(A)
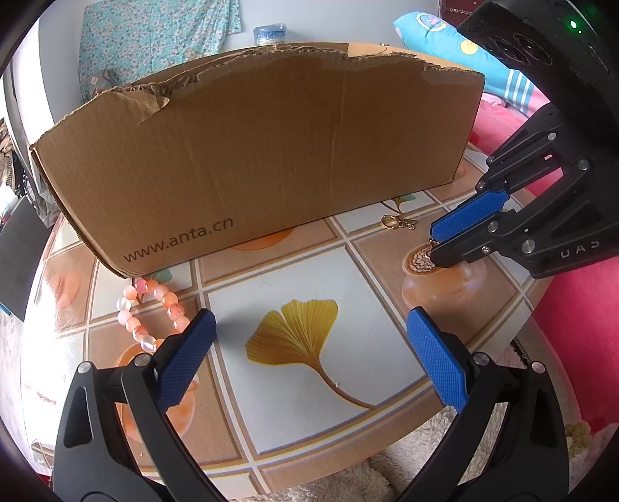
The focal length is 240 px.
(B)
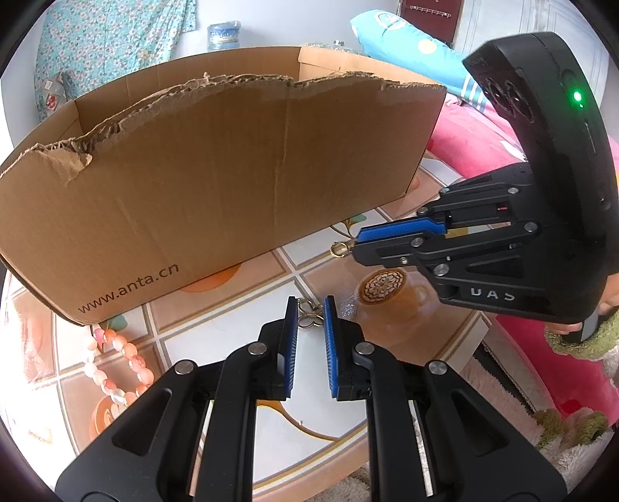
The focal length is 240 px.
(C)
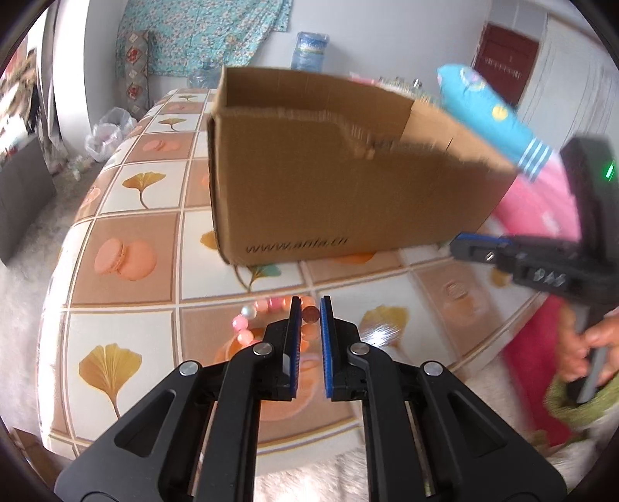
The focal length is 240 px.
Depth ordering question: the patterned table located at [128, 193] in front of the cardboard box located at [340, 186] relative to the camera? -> no
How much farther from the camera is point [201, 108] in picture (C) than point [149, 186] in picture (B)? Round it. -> 0.31m
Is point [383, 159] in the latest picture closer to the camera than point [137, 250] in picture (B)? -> no
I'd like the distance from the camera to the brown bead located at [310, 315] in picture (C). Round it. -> 0.13m
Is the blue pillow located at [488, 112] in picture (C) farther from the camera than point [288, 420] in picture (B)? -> yes
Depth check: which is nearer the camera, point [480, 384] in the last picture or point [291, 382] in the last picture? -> point [291, 382] in the last picture
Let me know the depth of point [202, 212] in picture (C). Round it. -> 0.20m
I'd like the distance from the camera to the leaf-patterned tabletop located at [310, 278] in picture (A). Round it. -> 0.13m
